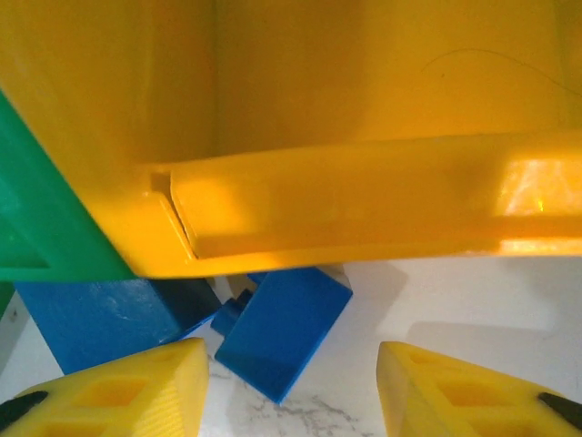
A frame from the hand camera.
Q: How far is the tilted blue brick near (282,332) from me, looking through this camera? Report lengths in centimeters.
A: 8.2 centimeters
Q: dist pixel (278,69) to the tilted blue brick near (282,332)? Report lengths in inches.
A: 3.0 inches
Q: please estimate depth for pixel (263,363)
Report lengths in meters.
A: 0.082 meters
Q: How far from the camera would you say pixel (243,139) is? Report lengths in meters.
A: 0.110 meters
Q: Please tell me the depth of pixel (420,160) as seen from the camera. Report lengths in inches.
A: 2.2 inches
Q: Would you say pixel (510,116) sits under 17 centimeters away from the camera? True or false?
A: true
